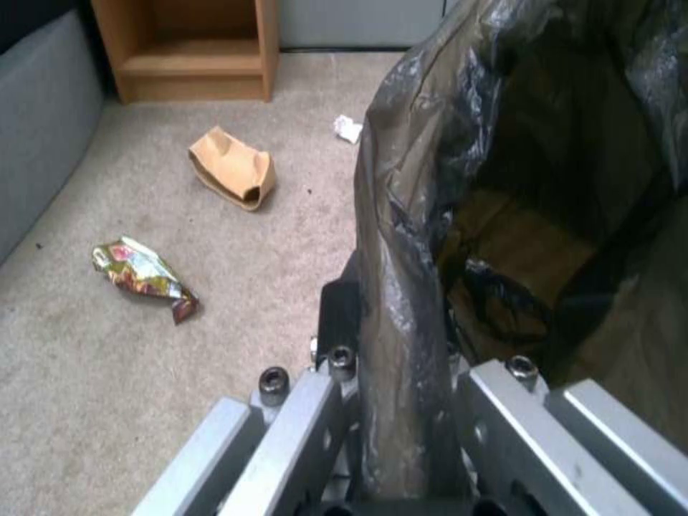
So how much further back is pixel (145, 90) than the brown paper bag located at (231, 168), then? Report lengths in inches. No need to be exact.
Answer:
9 in.
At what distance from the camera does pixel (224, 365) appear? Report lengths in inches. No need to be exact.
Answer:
19 in.
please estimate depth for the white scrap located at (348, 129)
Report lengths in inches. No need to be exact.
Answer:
33 in.
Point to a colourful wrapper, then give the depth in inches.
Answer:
(144, 276), 21 in
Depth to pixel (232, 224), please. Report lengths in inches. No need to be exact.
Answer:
25 in.
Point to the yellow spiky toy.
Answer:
I can't answer that: there isn't a yellow spiky toy in the photo.
